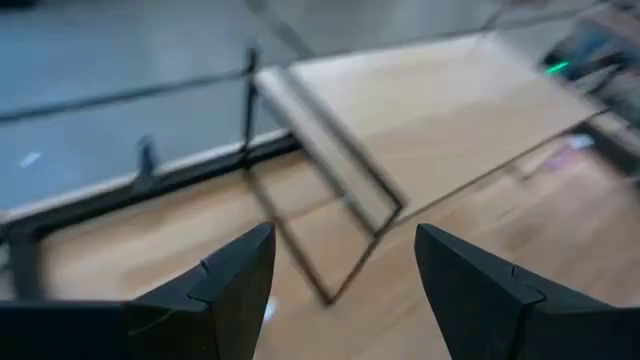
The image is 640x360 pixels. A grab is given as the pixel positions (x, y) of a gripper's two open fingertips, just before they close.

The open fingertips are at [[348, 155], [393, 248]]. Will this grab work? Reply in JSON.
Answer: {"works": true}

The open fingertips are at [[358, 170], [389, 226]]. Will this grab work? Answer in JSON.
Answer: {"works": false, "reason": "too_narrow"}

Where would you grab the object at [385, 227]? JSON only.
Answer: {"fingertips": [[337, 208], [412, 204]]}

